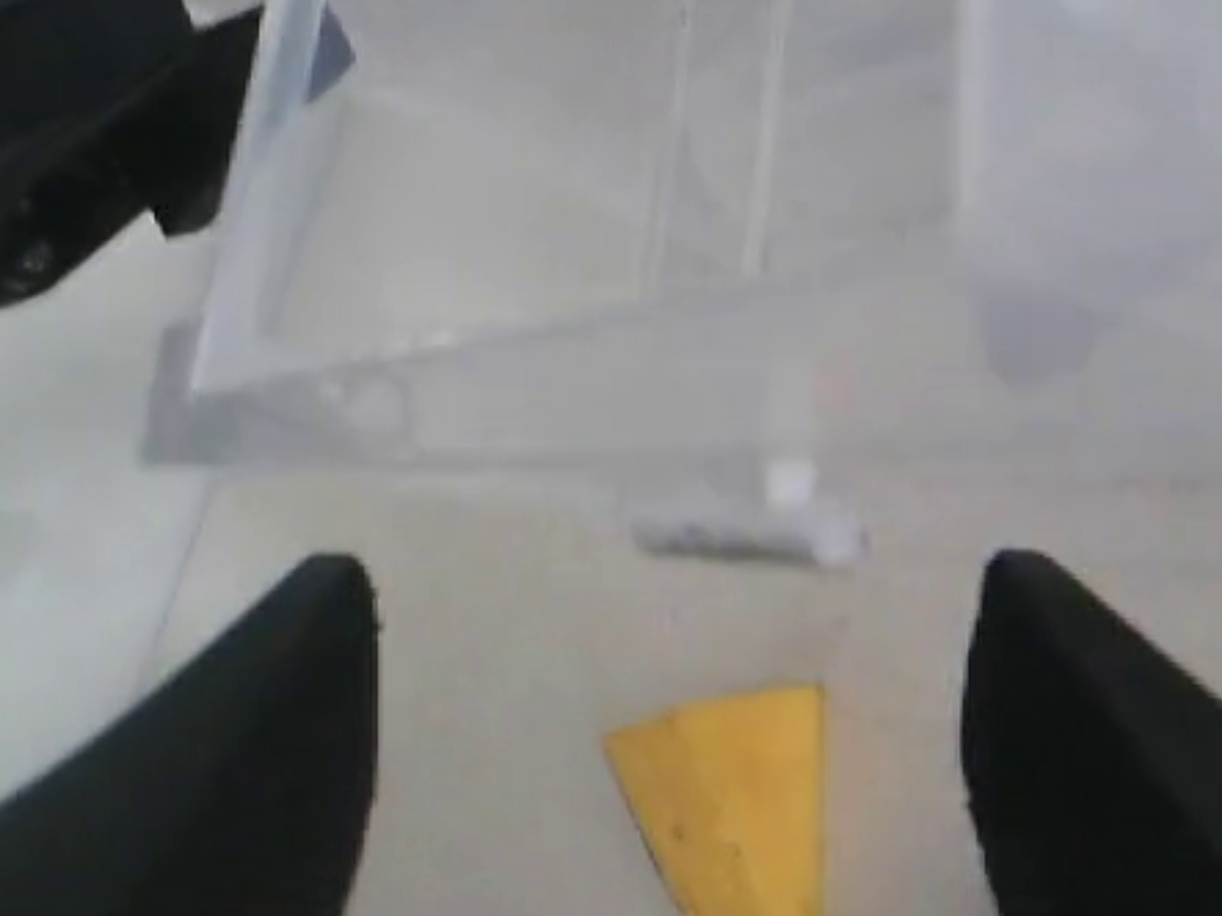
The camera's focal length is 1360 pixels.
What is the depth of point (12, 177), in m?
0.26
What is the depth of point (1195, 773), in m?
0.08
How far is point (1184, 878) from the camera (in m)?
0.08
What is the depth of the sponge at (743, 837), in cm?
32.9
